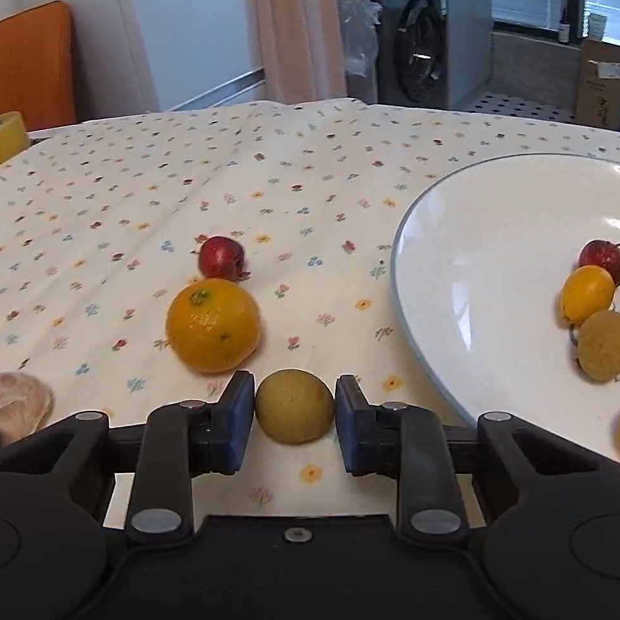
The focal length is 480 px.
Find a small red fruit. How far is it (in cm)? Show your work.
Location: (222, 258)
Edges: (198, 256), (244, 259)
Size in pixels = √((244 - 198)² + (259 - 256)²) = 46 px
Actual size ≈ 2.3 cm
Distance from the camera = focal length · actual size / size in pixels = 480 · 2.3 / 46 = 24.0 cm
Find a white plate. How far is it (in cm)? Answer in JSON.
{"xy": [476, 265], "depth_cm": 20.7}
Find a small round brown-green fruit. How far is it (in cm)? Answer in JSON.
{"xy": [295, 406], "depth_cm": 13.4}
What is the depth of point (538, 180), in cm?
22.1
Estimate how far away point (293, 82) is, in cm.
114.2
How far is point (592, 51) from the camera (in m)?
1.82
